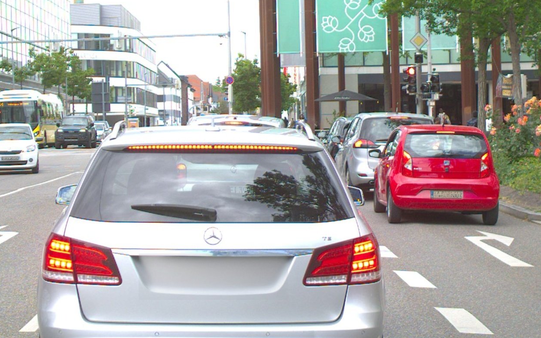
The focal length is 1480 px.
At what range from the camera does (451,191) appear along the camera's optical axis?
21514 mm

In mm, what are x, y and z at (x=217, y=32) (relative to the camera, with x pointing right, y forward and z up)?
(-2725, 76133, 6974)

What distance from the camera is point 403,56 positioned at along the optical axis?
7600cm

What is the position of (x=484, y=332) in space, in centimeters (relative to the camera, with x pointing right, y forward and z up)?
(155, 1080, -117)

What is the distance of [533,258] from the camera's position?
54.9 feet

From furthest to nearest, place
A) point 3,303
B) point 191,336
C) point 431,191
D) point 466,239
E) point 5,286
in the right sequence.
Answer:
point 431,191
point 466,239
point 5,286
point 3,303
point 191,336

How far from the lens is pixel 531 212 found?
23.7 m

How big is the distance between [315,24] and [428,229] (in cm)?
5577

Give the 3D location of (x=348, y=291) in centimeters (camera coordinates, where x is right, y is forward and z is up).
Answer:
(39, 735, -60)

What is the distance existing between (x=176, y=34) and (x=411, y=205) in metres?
55.7

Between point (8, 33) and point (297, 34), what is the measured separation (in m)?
14.9

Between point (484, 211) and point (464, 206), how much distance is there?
50 centimetres

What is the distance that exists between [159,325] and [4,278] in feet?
24.1

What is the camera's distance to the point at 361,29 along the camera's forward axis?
249ft

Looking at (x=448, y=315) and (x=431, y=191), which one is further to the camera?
(x=431, y=191)

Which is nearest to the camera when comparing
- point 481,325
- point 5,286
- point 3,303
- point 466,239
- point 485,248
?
point 481,325

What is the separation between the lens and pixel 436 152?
21601 mm

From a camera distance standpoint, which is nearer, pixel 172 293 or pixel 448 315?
pixel 172 293

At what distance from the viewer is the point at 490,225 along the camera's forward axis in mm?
21631

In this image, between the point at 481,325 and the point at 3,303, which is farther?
the point at 3,303

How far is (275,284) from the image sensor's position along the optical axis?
22.7ft

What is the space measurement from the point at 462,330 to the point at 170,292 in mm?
4214

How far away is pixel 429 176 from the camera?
2155 centimetres
